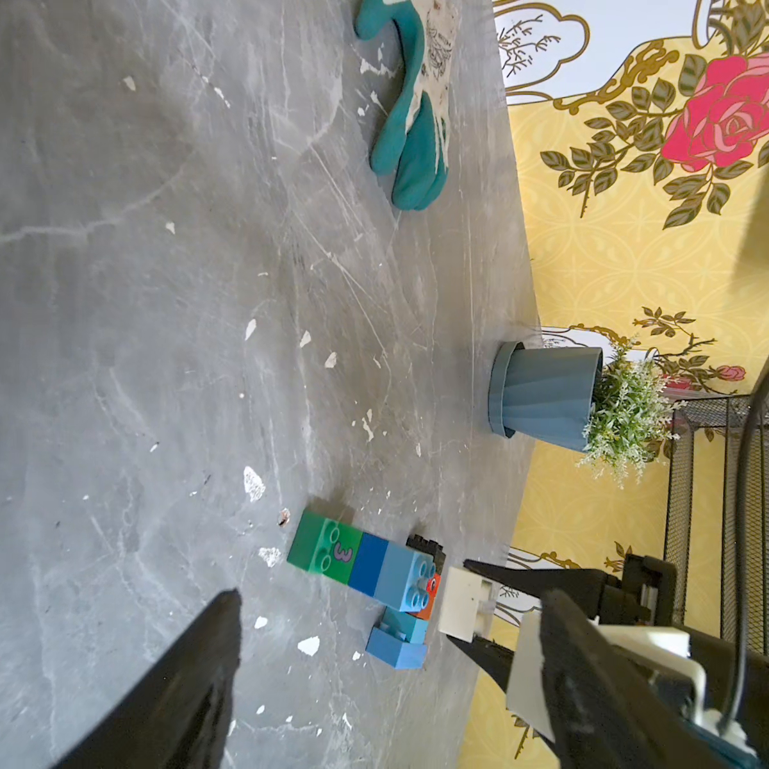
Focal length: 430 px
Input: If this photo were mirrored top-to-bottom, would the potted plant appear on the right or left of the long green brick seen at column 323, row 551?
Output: Right
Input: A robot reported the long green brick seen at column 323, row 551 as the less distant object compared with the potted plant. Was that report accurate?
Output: Yes
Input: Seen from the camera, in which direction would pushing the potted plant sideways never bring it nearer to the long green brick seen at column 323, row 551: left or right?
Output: Right
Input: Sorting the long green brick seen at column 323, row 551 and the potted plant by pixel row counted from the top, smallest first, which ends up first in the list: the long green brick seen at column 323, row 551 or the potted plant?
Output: The potted plant
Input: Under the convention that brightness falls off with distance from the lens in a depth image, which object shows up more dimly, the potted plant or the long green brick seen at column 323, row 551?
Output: The potted plant
